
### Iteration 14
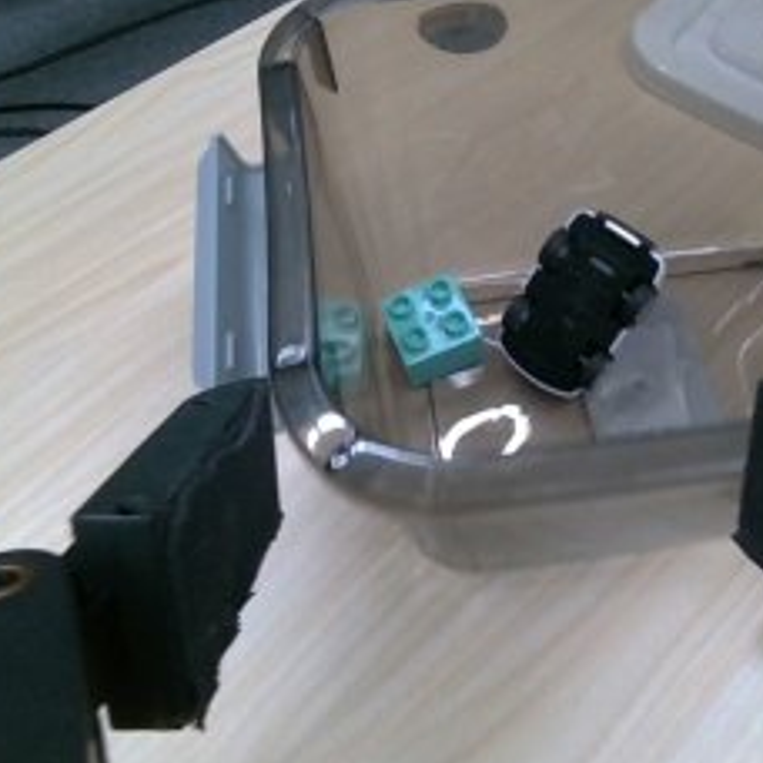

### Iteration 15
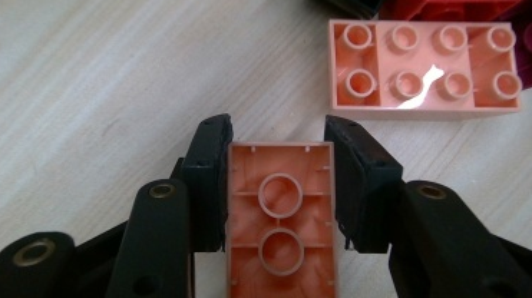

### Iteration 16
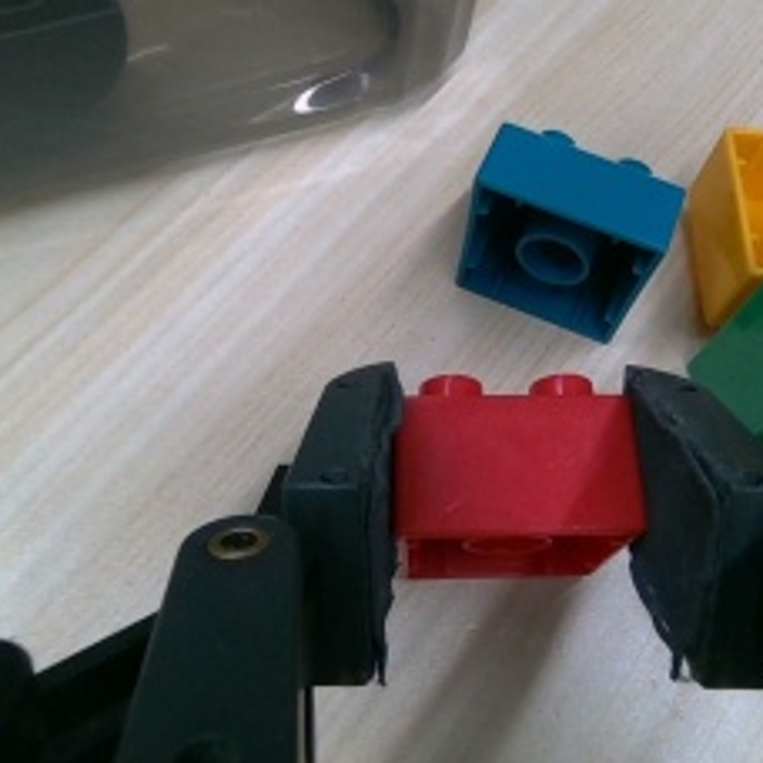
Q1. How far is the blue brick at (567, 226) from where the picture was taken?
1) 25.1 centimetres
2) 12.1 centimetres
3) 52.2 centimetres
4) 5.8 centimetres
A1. 2)

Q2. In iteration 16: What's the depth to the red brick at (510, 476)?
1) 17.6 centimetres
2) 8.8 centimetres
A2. 2)

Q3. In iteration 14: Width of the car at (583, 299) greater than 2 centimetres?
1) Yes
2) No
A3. 1)

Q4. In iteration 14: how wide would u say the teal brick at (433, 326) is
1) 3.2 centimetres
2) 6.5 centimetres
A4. 1)

